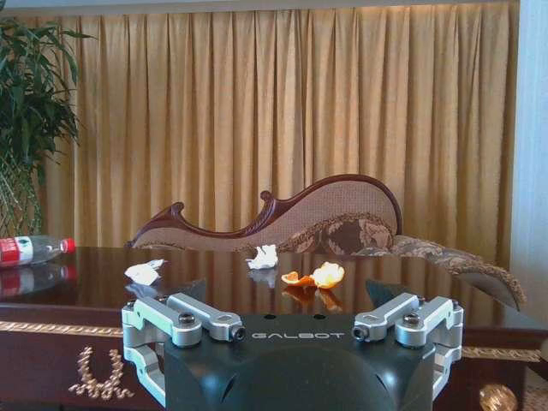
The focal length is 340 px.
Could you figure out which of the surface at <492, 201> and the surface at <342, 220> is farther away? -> surface at <492, 201>
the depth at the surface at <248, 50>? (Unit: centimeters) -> 257
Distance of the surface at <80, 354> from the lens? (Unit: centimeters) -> 48
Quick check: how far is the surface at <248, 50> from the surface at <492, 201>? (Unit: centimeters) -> 216
